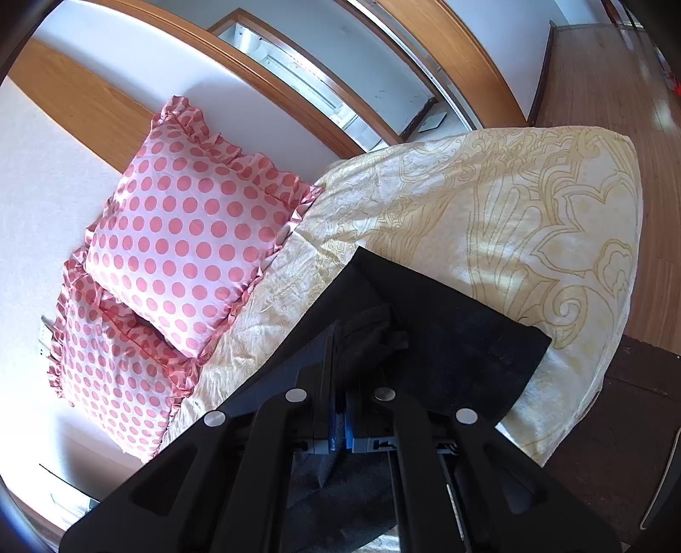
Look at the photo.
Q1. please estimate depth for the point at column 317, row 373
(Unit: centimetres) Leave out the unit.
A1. 9.2

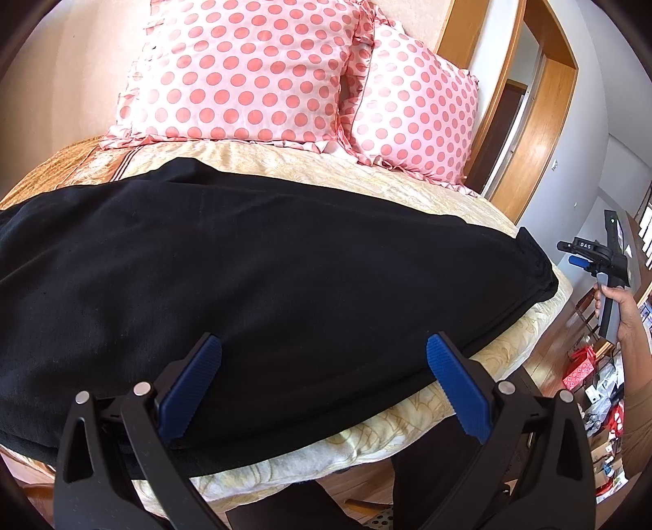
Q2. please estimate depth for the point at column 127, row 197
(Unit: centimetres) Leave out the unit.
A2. 15.6

